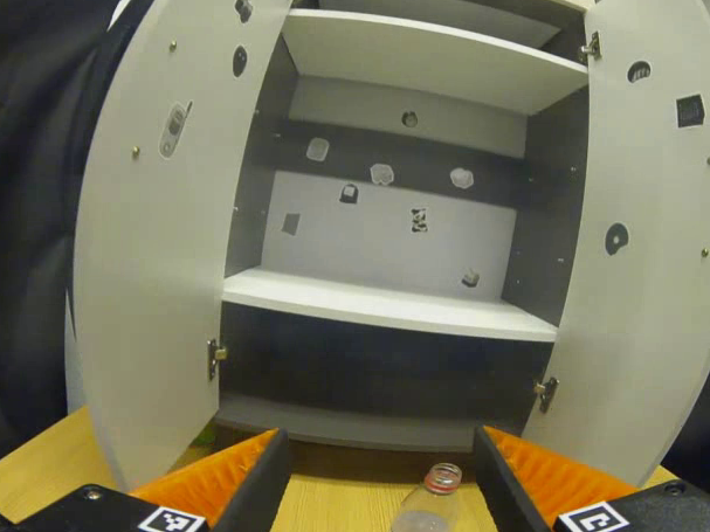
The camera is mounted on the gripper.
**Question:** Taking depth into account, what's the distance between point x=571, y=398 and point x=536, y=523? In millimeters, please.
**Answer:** 395

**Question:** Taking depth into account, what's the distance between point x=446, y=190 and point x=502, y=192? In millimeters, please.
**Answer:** 121

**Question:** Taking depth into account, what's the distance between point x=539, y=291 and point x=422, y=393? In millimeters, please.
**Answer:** 283

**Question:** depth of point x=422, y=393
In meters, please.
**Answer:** 0.616

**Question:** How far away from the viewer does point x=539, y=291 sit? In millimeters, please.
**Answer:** 560

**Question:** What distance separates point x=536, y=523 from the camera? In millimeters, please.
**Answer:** 68

